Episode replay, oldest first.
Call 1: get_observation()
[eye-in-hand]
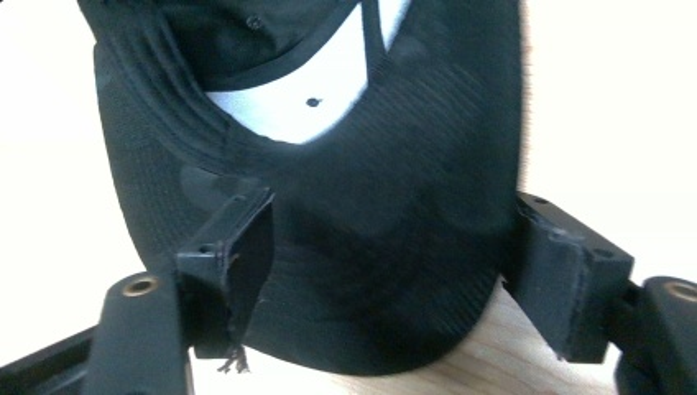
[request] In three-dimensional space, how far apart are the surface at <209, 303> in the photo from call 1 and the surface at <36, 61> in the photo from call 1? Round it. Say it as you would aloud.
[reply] Forty-two centimetres
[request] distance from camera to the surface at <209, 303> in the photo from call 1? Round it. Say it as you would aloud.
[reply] Seven centimetres
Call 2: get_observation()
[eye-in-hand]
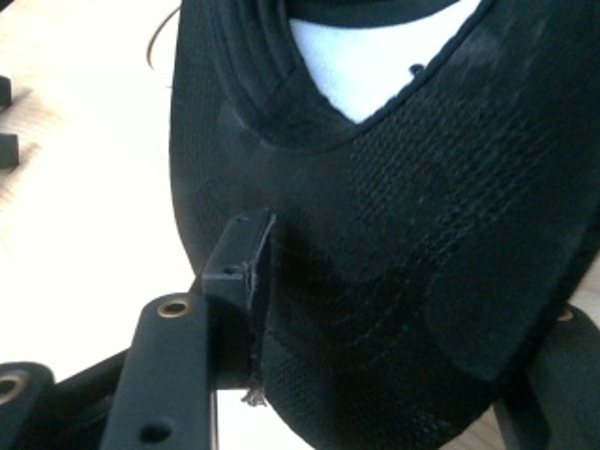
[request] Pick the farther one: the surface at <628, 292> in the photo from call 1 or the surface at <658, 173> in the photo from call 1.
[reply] The surface at <658, 173> in the photo from call 1
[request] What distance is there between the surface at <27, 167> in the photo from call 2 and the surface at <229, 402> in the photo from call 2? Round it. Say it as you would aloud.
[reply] Twenty-two centimetres
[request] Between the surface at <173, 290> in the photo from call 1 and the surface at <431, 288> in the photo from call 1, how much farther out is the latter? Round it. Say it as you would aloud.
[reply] Five centimetres
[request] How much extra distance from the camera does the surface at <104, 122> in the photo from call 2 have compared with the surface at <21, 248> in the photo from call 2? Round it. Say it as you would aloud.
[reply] Four centimetres
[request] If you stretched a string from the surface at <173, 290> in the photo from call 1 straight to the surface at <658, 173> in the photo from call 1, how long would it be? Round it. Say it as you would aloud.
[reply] Eighteen centimetres
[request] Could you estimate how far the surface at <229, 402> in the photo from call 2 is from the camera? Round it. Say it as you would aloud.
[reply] Fourteen centimetres
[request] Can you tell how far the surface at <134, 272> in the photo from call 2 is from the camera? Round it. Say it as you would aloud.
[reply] Nineteen centimetres
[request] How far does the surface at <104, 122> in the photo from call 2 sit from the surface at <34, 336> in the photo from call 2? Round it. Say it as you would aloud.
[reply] Fourteen centimetres
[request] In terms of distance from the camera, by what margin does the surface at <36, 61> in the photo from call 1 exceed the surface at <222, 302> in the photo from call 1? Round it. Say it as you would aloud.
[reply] Twenty-eight centimetres
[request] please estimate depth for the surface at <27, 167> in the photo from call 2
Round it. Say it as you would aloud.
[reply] Twenty-seven centimetres
